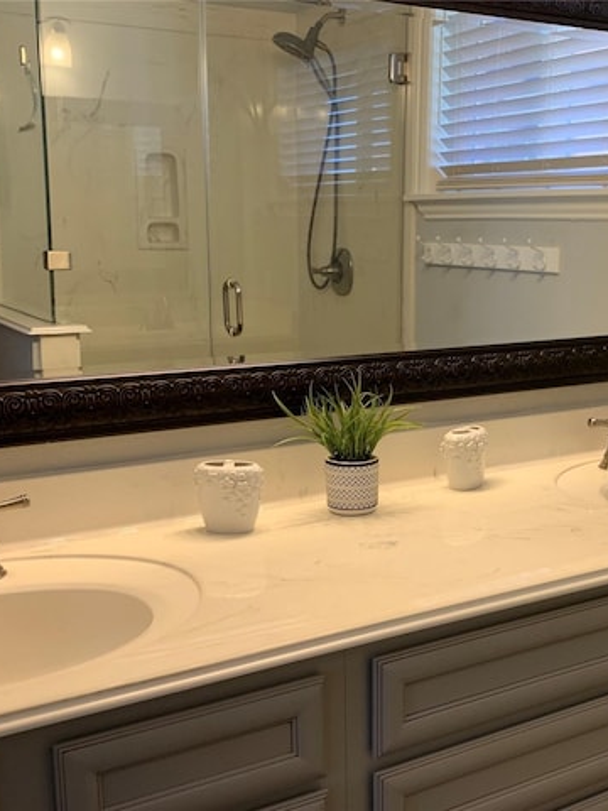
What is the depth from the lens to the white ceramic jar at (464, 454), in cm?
173.0
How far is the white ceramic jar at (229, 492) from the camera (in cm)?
147.9
